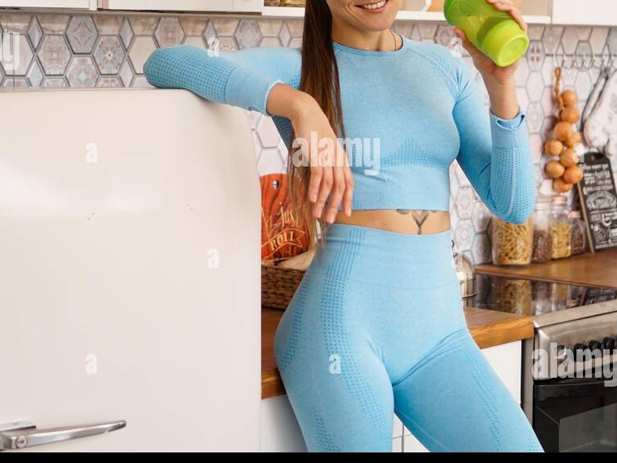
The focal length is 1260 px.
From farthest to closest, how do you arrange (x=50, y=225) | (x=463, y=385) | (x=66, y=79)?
(x=66, y=79) → (x=463, y=385) → (x=50, y=225)

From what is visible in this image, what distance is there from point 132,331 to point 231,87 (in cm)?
39

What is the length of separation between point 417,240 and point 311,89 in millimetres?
313

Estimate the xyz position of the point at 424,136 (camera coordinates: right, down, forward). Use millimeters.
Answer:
(198, -162, 2145)

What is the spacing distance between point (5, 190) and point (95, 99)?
0.68 ft

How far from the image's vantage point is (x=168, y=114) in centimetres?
187

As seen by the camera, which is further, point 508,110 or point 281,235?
point 281,235

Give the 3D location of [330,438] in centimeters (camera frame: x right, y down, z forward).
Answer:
(4, 33, 205)

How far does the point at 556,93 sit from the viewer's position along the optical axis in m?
3.80

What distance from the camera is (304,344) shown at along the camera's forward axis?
6.92ft

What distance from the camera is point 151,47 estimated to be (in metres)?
2.77

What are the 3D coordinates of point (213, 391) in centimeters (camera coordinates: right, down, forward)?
(-15, 25, 197)

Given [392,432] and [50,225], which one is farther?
[392,432]

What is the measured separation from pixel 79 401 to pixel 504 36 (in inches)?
34.8

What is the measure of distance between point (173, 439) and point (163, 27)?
1164mm

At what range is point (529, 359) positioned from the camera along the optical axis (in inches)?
108

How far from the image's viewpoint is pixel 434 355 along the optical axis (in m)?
2.12

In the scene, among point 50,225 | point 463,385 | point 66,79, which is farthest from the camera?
point 66,79

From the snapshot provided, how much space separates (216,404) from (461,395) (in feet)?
1.33

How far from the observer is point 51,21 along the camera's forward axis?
259 centimetres

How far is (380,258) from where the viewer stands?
2119mm

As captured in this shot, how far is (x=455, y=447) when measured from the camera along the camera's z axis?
2068 mm
